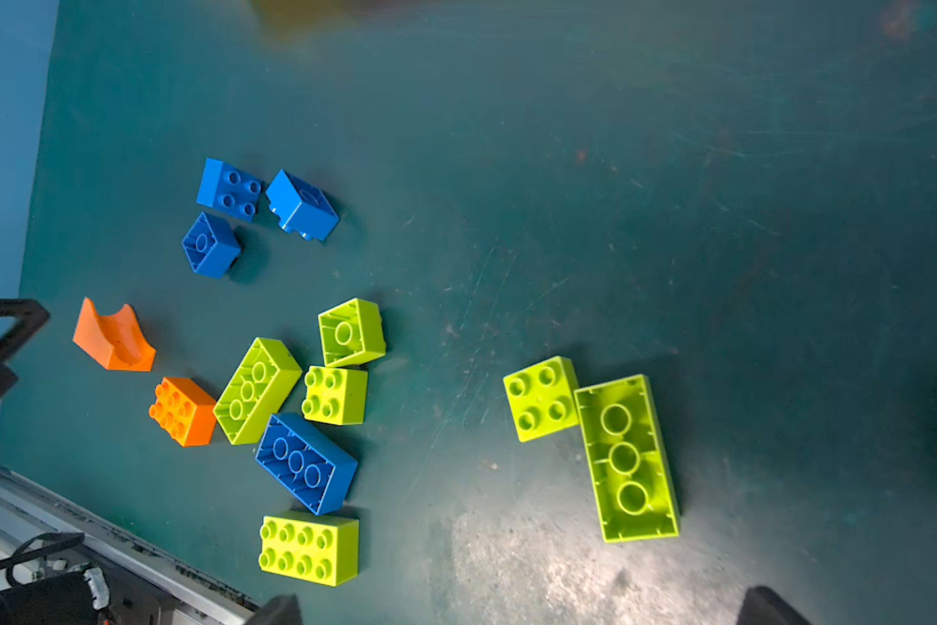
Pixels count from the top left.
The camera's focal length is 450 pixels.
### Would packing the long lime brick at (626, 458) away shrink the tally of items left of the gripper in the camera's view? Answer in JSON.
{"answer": "no"}

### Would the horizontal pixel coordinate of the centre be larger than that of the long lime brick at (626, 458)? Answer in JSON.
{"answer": "no"}

